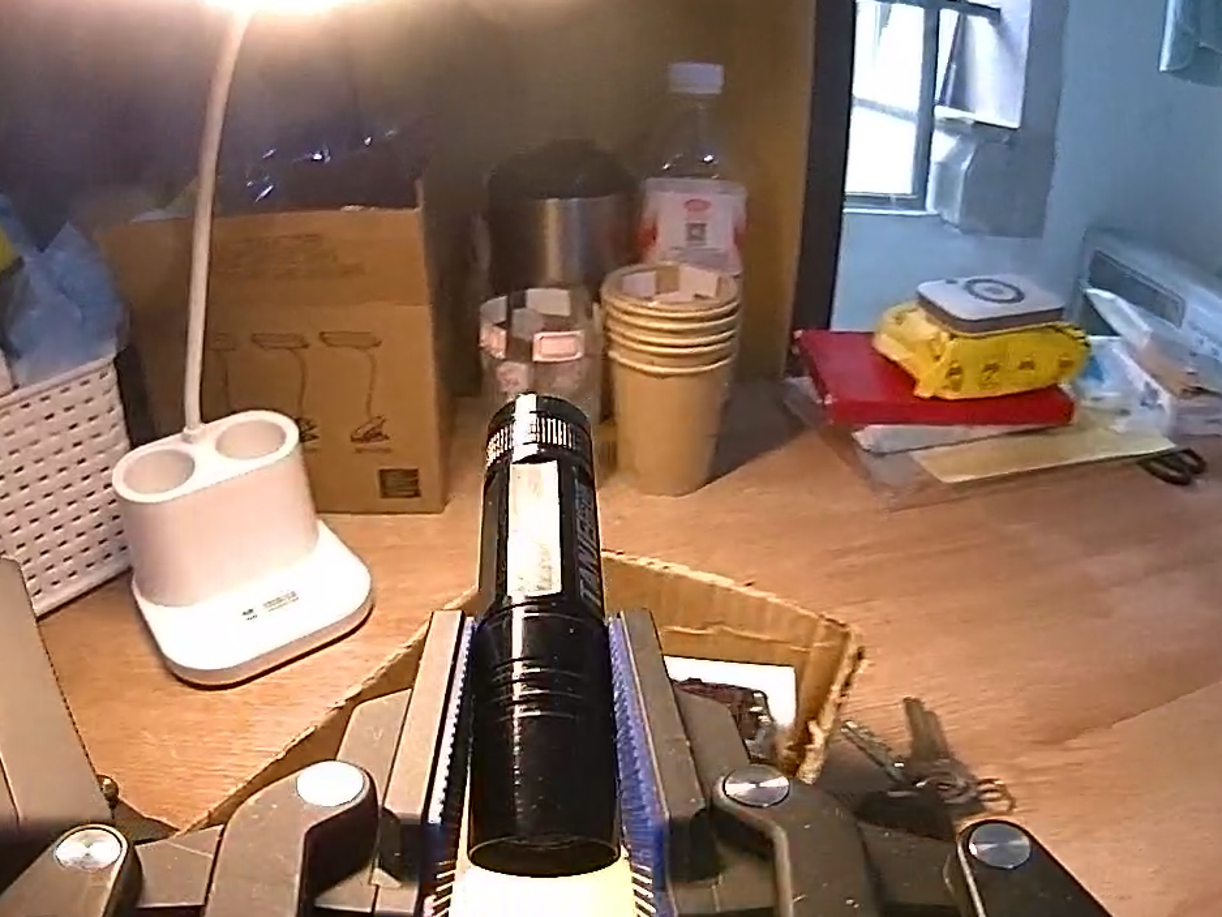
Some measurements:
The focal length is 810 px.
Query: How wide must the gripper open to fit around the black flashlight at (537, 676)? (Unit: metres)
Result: I'd put it at 0.02 m.
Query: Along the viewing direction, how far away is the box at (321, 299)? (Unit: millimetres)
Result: Roughly 365 mm.
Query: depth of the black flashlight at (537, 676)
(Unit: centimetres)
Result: The depth is 11 cm.
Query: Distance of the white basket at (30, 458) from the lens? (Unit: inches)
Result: It's roughly 12 in from the lens.
